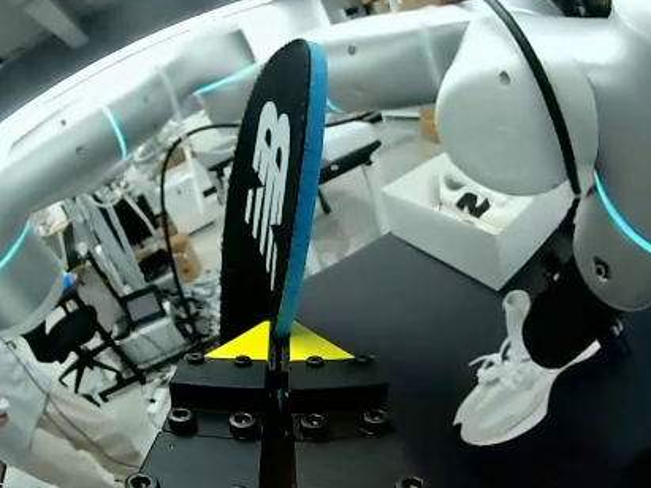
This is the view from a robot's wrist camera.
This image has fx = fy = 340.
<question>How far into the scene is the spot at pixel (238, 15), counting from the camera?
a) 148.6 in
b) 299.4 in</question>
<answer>a</answer>
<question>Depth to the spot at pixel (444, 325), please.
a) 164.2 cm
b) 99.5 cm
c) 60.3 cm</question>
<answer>c</answer>
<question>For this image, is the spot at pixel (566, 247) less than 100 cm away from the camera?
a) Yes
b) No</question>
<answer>a</answer>
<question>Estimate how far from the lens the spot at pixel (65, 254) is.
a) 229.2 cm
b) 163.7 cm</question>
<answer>b</answer>
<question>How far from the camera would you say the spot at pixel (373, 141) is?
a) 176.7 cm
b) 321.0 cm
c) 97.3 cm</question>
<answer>a</answer>
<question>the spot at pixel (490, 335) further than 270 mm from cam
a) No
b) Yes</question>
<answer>b</answer>
